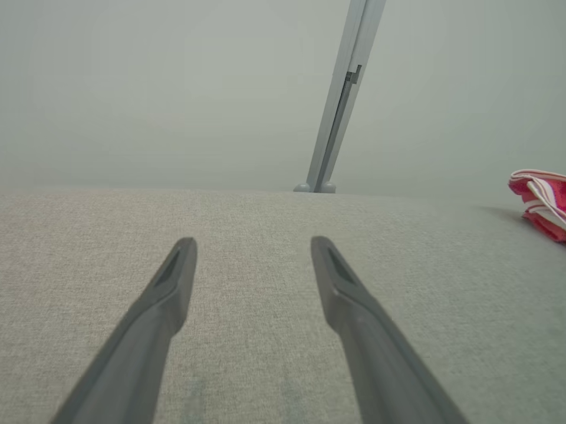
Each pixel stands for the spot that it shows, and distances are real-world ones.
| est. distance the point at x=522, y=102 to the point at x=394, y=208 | 61.7 centimetres |
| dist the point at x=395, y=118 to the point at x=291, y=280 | 57.8 centimetres |
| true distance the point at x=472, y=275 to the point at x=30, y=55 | 66.5 centimetres |
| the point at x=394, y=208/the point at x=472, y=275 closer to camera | the point at x=472, y=275 |
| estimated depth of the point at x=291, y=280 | 22.9 centimetres |
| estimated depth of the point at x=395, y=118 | 67.8 centimetres |
